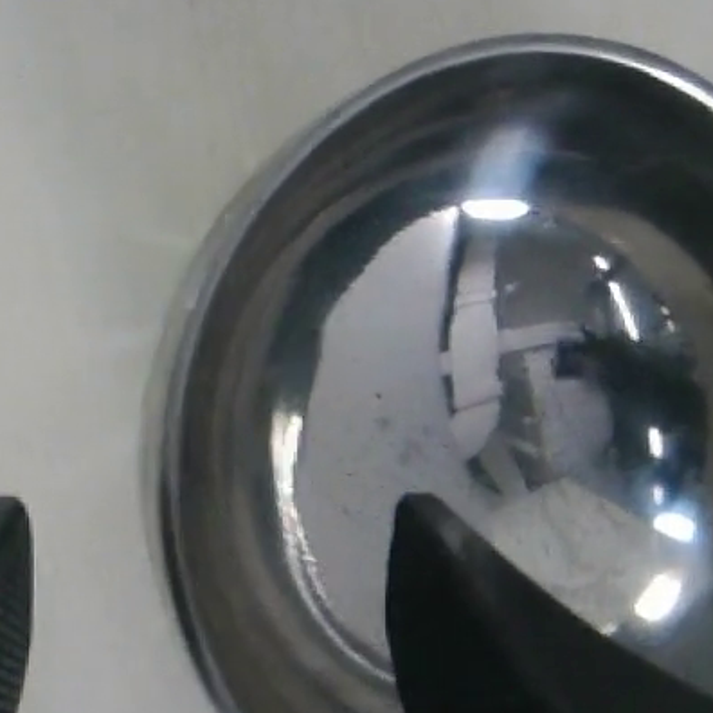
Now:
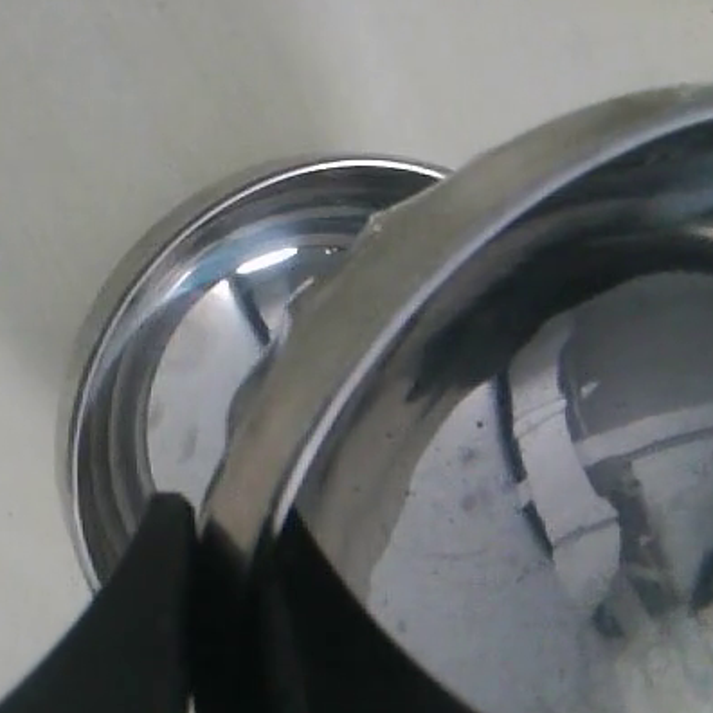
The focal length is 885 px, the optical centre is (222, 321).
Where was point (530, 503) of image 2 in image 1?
moved
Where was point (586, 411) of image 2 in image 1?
moved
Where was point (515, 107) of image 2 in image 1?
out of view
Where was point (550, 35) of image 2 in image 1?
out of view
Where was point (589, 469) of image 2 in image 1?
moved
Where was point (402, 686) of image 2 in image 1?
on the gripper
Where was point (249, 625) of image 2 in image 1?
on the gripper
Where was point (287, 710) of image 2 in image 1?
on the gripper
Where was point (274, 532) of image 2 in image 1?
on the gripper
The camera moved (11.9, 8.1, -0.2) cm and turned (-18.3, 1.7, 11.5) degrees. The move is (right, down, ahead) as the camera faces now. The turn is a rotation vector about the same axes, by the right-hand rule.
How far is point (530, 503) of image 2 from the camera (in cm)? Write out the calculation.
Match in image 1: it moved, so can't triangulate
Estimated depth ≈ 13.8 cm
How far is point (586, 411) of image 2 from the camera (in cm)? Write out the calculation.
Match in image 1: it moved, so can't triangulate
Estimated depth ≈ 14.0 cm
